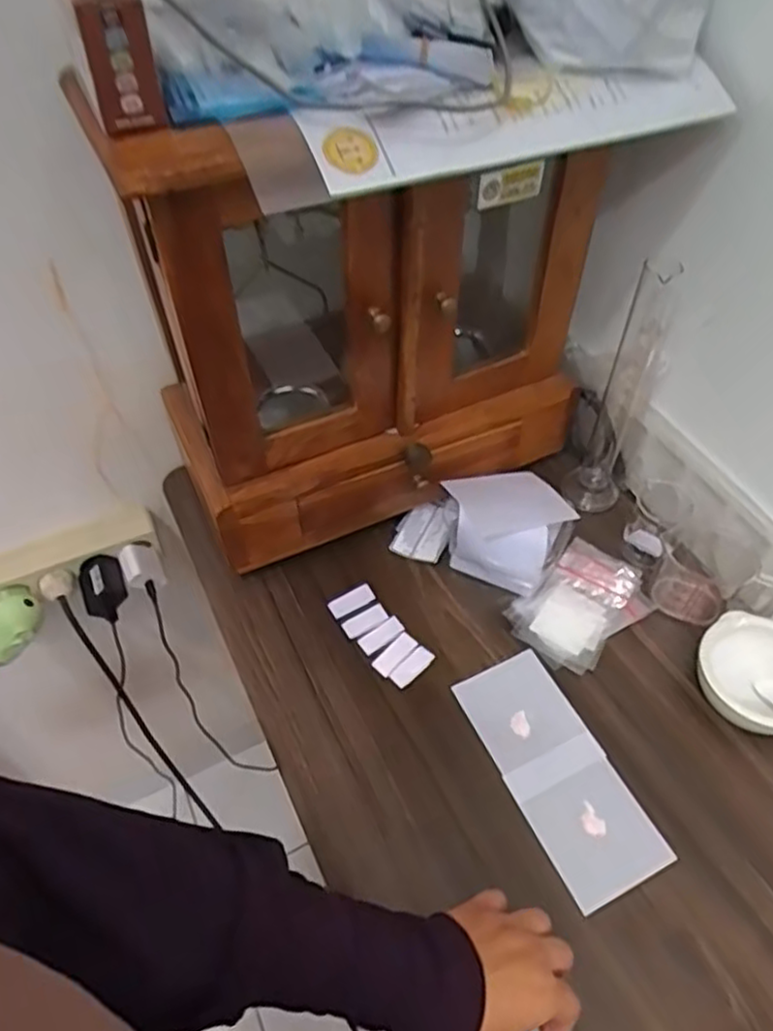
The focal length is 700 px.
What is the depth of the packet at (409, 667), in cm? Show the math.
Edge pixels: (394, 684), (429, 651)
Real size ≈ 4.3 cm
Apparent size = √((429 − 394)² + (684 − 651)²) = 48 px
Distance = focal length × real size ÷ apparent size = 700 × 4.3 ÷ 48 = 62.7 cm
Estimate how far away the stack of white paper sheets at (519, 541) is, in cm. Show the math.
Edge pixels: (457, 517), (579, 517)
Real size ≈ 11.9 cm
Apparent size = 579 − 457 = 122 px
Distance = focal length × real size ÷ apparent size = 700 × 11.9 ÷ 122 = 68.3 cm
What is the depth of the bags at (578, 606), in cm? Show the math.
Edge pixels: (626, 562), (538, 655)
Real size ≈ 11.9 cm
Apparent size = √((626 − 538)² + (655 − 562)²) = 128 px
Distance = focal length × real size ÷ apparent size = 700 × 11.9 ÷ 128 = 65.1 cm
